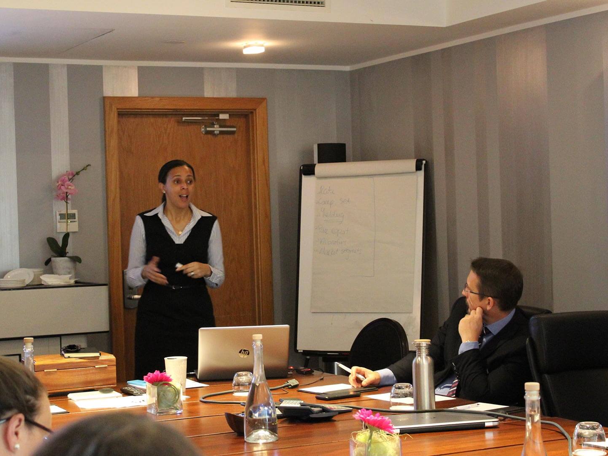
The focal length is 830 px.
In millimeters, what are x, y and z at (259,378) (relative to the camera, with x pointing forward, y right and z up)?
(2166, -117, -393)

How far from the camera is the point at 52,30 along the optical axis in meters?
4.40

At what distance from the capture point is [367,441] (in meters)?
1.80

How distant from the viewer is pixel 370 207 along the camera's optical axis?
5230 millimetres

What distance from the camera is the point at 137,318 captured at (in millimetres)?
4571

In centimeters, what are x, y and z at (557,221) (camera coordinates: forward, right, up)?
(452, 137, 4)

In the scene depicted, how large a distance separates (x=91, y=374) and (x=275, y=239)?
2617 mm

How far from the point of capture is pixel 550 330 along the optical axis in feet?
9.40

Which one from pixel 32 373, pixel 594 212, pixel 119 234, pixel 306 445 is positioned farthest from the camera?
pixel 119 234

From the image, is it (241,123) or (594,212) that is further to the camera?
(241,123)

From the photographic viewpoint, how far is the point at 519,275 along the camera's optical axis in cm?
316

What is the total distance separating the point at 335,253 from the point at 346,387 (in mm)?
2319

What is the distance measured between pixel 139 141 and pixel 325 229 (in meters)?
1.34

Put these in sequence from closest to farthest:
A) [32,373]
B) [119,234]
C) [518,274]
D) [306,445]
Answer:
[32,373], [306,445], [518,274], [119,234]

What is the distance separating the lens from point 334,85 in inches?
230

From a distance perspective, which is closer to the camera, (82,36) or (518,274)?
(518,274)

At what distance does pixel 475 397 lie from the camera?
292 centimetres

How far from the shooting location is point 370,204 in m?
5.23

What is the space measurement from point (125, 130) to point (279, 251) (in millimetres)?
1307

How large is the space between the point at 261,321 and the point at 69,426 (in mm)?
5115

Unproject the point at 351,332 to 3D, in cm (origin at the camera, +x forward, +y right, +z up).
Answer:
(522, 30, -65)

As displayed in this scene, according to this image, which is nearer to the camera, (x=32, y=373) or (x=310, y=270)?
(x=32, y=373)

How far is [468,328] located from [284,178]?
2837 millimetres
